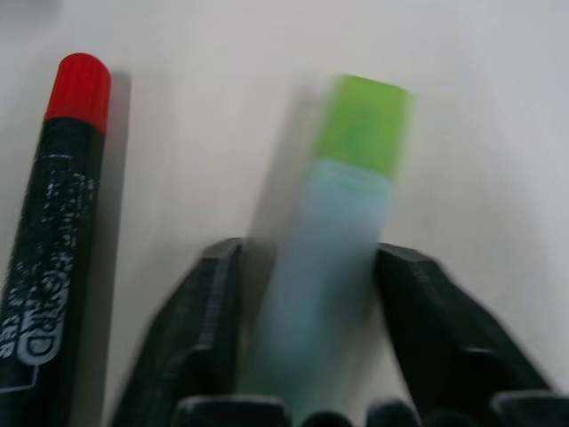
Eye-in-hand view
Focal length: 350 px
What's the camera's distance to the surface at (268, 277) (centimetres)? 9.8 cm
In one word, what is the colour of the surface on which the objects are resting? White
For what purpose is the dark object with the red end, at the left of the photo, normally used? It is a marker, normally used for writing or drawing.
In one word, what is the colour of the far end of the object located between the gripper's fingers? Green
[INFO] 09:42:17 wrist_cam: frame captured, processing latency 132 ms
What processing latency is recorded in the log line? 132 ms
